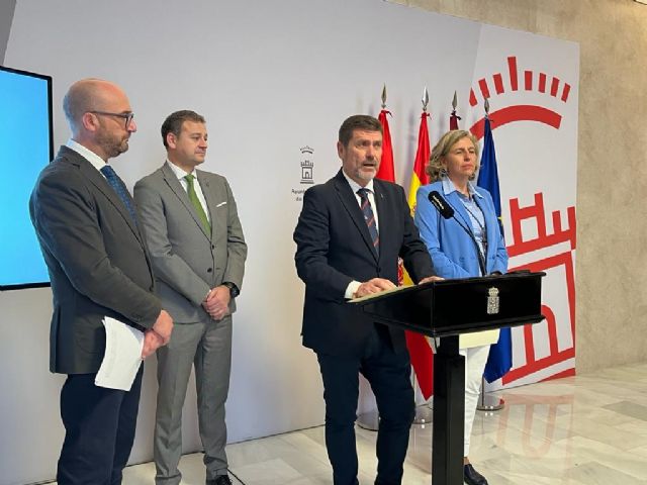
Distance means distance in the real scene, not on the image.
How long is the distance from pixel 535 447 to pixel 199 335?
2.07 meters

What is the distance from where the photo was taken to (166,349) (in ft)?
9.28

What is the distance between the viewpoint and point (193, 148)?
2.90 m

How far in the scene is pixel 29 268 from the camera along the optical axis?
8.42ft

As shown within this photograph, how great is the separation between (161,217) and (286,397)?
1616mm

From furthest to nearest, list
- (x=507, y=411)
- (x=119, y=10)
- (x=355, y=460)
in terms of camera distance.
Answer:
(x=507, y=411) → (x=119, y=10) → (x=355, y=460)

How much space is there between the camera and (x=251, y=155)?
369 centimetres

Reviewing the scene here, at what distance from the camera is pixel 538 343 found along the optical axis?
16.6 feet

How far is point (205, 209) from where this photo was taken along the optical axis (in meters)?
2.98

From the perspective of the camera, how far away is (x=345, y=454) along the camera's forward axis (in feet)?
8.38

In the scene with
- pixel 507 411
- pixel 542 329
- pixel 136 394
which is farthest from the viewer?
pixel 542 329

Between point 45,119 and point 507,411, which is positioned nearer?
point 45,119

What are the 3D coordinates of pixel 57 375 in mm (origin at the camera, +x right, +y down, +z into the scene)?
(-1380, 688, 3164)

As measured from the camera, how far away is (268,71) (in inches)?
147

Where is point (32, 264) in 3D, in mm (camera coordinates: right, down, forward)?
(-1227, 92, 2580)

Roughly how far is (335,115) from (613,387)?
3.13 m

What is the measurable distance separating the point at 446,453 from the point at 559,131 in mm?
3894

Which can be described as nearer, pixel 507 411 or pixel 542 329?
pixel 507 411

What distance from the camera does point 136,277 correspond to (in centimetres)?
204

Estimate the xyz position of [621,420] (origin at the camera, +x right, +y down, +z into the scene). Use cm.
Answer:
(196, 118, 402)

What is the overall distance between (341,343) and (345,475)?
581mm

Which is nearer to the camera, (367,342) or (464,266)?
(367,342)

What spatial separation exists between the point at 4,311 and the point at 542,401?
11.9ft
